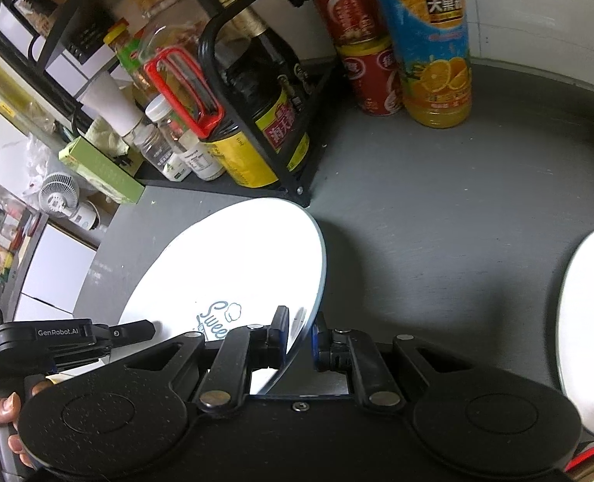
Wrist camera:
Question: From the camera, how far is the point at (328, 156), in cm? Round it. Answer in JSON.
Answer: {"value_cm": 32}

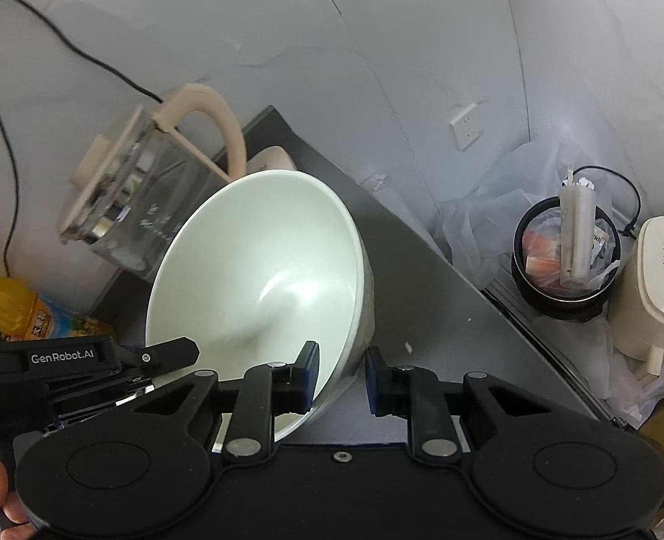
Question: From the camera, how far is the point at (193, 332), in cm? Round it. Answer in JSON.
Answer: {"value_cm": 19}

